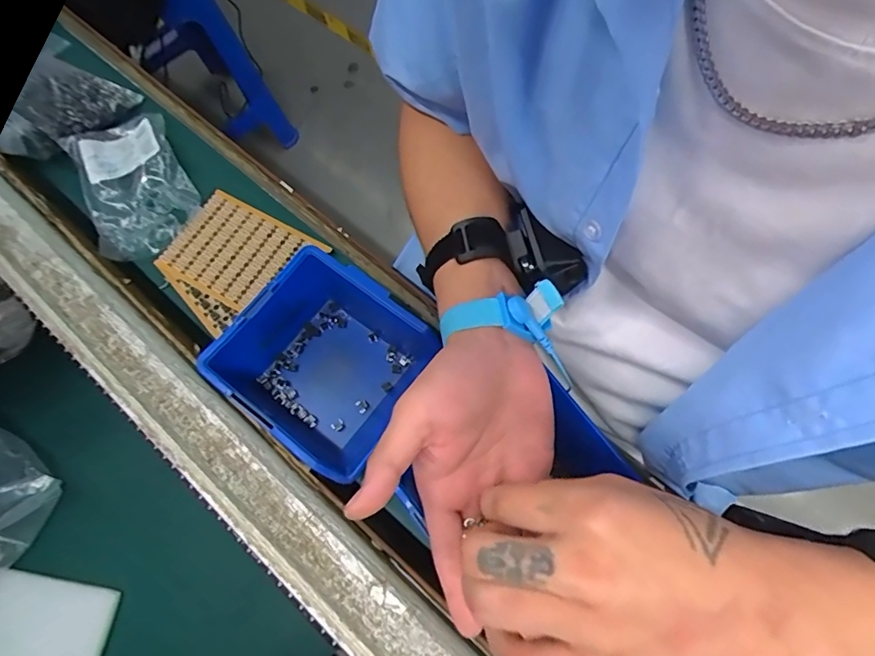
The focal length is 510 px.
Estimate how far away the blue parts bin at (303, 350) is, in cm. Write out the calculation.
Endpoints: (199, 354), (359, 476)
Physical size: about 14.9 cm
Size in pixels = sqrt((359 - 199)^2 + (476 - 354)^2) = 201 px
Depth = focal length * physical size / size in pixels = 510 * 14.9 / 201 = 37.8 cm
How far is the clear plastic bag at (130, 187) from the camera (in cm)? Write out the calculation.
Endpoints: (106, 129), (154, 257)
Physical size: about 12.6 cm
Size in pixels = sqrt((154 - 106)^2 + (257 - 129)^2) = 137 px
Depth = focal length * physical size / size in pixels = 510 * 12.6 / 137 = 46.9 cm
